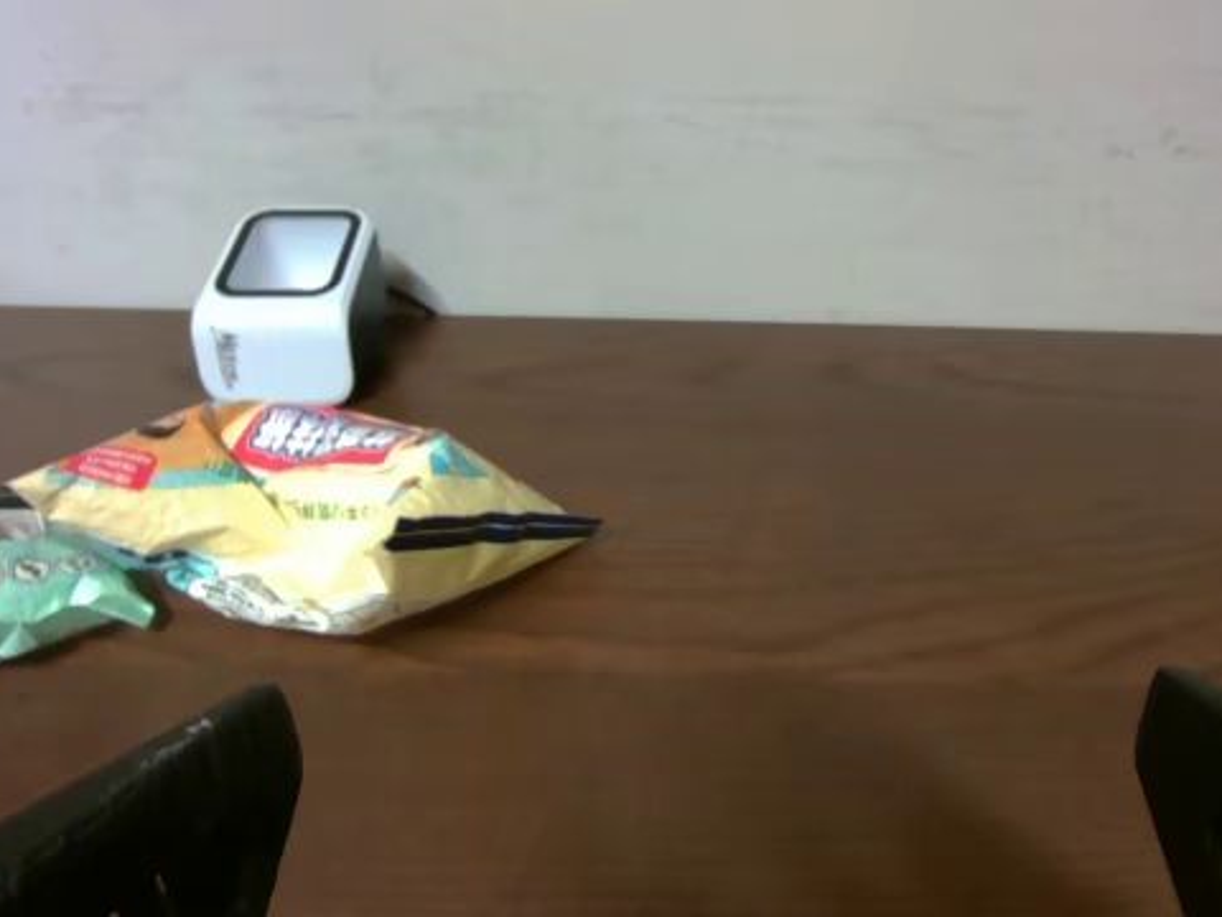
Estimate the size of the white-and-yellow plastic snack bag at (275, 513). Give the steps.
True span ≈ 22.6 cm
Endpoints: (22, 477), (554, 553)
Span in the image = √((554 - 22)² + (553 - 477)²) = 537 px
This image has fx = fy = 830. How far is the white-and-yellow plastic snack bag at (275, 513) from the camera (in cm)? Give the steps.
Distance from the camera = focal length · true span / span in the image = 830 · 22.6 / 537 = 34.9 cm
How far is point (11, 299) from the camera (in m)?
0.613
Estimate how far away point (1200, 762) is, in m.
0.085
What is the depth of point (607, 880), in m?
0.250
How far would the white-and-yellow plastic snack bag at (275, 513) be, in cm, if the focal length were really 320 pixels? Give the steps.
Distance from the camera = focal length · true span / span in the image = 320 · 22.6 / 537 = 13.5 cm
